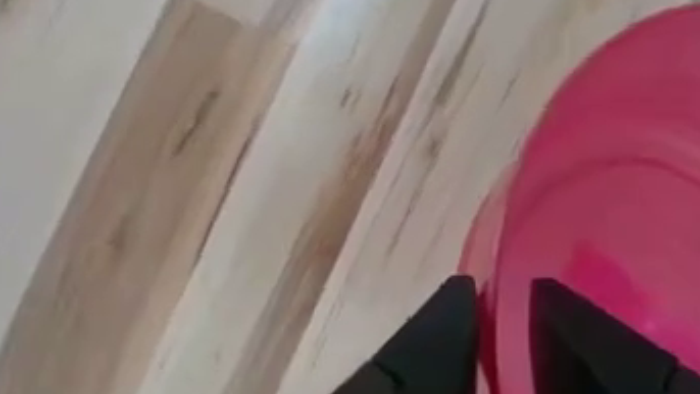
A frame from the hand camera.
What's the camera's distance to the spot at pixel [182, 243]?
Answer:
23.8 cm.
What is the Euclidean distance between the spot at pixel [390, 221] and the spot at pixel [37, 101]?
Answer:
12.3 cm.
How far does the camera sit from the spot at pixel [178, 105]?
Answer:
23.5 cm.
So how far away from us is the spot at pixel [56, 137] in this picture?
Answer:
22.9 cm.
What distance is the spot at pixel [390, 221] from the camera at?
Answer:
25.0 cm.
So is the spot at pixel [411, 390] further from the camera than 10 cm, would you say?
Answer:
Nope.
